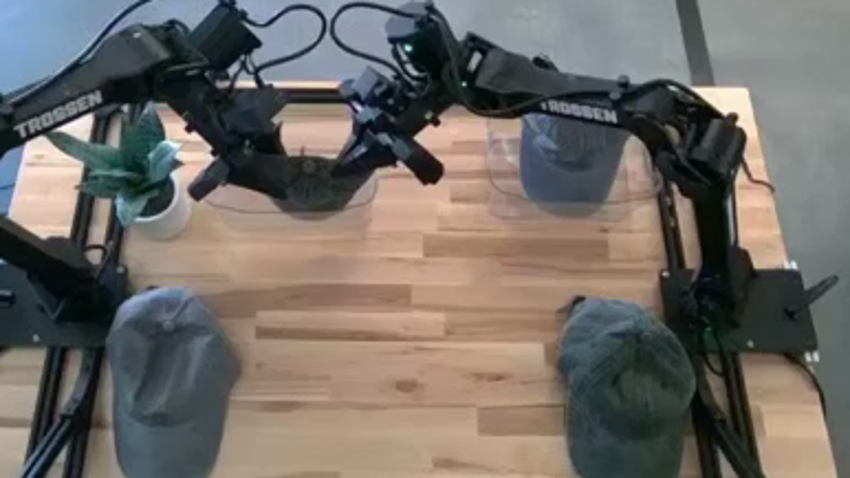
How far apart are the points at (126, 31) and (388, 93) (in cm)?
29.2
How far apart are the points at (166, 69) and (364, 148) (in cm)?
24.8
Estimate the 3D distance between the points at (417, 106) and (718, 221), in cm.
37.4
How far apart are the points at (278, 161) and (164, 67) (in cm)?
19.6
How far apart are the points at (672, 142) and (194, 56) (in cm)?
51.9
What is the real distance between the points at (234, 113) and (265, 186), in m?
0.11
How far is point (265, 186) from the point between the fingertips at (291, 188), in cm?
3.7
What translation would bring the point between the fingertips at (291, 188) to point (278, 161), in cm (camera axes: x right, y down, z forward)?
-1.7, -3.3, 0.2
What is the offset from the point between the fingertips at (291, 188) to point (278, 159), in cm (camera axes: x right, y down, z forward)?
-1.7, -3.6, 0.0
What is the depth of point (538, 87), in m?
0.79
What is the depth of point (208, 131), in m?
0.83
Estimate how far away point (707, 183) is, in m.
0.72
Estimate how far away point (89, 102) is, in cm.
72.4
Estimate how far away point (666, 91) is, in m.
0.73
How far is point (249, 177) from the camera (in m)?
0.86
